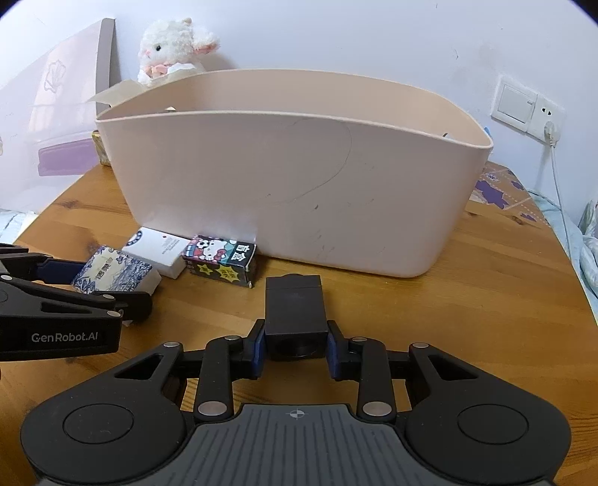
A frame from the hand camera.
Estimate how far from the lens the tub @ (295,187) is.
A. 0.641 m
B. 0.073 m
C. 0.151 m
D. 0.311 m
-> C.
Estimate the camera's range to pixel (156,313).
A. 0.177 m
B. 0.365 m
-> A.
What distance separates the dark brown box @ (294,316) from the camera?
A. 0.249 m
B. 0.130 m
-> B.
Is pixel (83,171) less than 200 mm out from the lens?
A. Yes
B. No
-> B.
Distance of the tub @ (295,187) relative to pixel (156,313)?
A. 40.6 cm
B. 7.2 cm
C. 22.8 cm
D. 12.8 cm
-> D.
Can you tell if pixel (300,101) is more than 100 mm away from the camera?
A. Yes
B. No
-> A.
